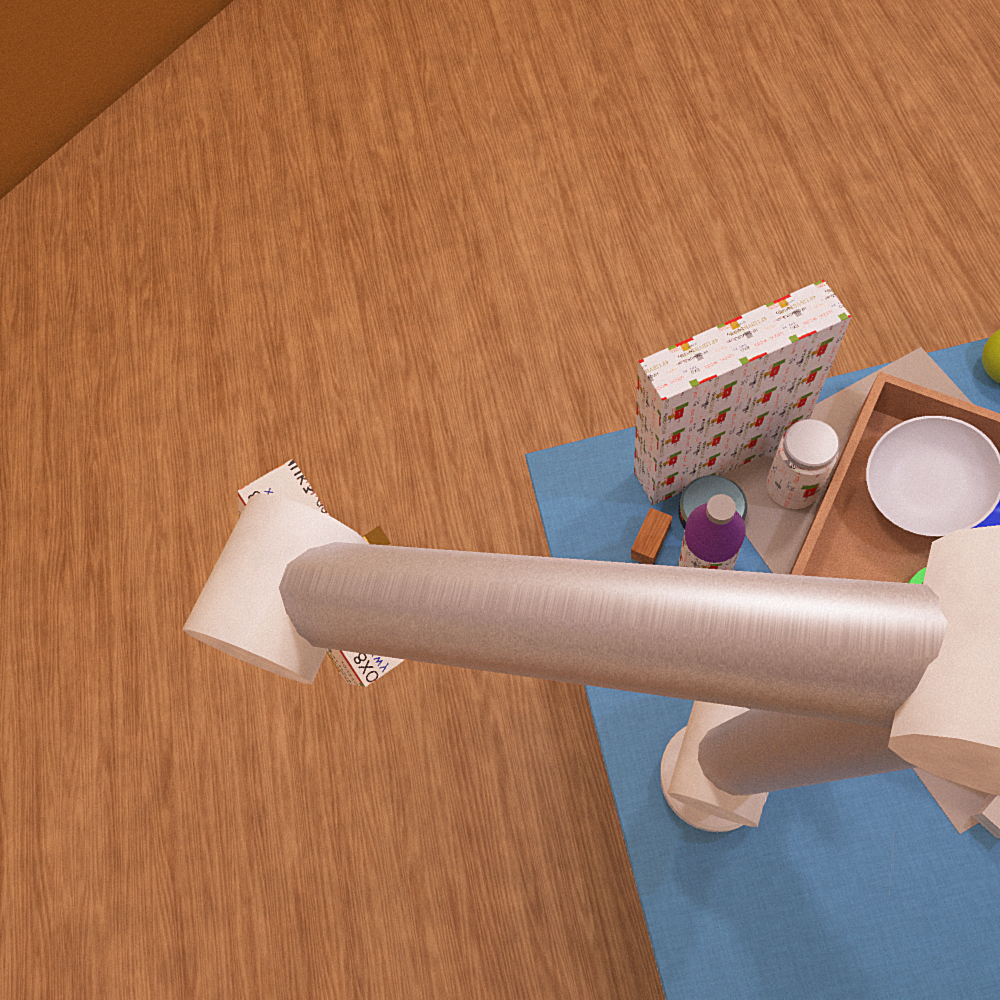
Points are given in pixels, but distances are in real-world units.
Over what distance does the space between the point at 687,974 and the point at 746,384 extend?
64.7cm

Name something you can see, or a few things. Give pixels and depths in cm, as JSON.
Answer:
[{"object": "jar", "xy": [802, 463], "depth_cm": 105.5}, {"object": "box", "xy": [733, 389], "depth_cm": 98.7}]

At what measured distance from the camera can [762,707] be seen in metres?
0.453

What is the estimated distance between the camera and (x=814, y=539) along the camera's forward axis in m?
1.072

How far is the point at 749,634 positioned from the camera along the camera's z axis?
0.439 meters

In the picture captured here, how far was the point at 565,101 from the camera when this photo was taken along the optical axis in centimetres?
242.6

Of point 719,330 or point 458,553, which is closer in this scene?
point 458,553

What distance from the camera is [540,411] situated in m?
2.056

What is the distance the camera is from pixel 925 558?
1.120m

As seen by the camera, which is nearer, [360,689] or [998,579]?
[998,579]

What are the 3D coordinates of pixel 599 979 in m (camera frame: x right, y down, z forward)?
(0.176, 0.848, 1.587)

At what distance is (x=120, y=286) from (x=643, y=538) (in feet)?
5.892

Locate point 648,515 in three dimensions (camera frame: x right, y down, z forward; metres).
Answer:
(0.191, 0.020, 1.156)

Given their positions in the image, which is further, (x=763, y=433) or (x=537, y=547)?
(x=537, y=547)

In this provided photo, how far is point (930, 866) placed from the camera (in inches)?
38.90

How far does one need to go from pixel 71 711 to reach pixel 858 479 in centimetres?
163.0

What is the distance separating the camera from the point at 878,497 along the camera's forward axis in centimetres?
111.2

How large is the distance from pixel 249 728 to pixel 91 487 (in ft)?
2.384
